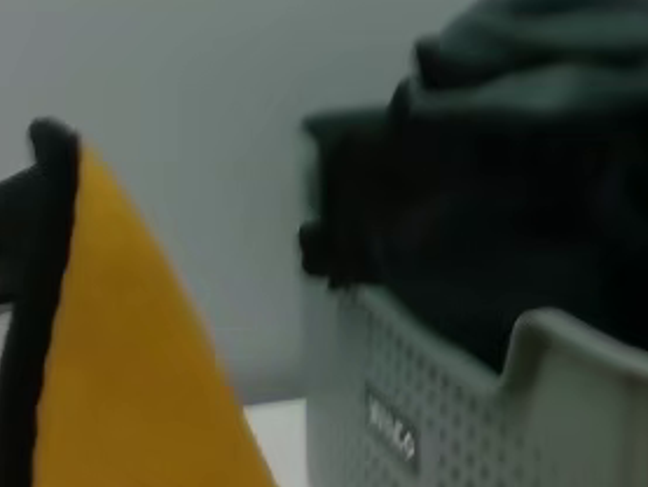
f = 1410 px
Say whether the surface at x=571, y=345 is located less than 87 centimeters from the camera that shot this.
Yes.
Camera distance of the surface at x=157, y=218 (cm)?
Somewhere near 83 centimeters.
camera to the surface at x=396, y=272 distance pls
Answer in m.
Around 0.54 meters.
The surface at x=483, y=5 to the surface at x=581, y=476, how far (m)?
Looks like 0.29 meters.
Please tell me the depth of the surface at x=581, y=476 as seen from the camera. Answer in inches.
It's about 17 inches away.
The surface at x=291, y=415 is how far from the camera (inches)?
Close to 32 inches.
